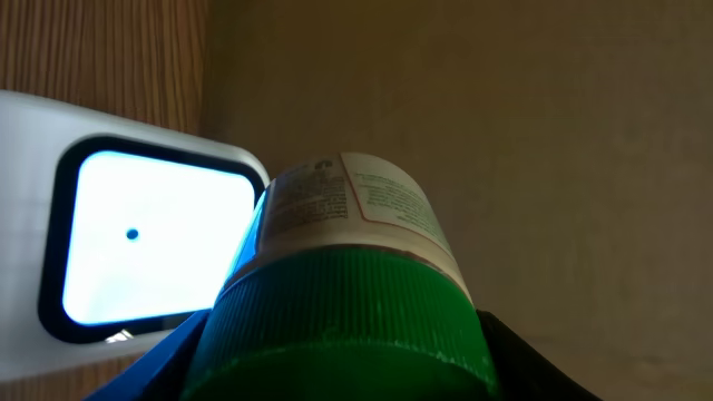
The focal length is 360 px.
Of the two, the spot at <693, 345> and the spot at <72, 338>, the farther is the spot at <693, 345>.
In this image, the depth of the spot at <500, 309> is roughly one hundred ninety-three millimetres.
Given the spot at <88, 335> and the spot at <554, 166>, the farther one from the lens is the spot at <554, 166>.
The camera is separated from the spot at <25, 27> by one hundred sixty-two millimetres.
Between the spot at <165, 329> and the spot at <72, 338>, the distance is thirty millimetres.
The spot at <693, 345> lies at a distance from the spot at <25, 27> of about three hundred thirty-four millimetres.
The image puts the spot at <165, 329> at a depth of one hundred forty millimetres.
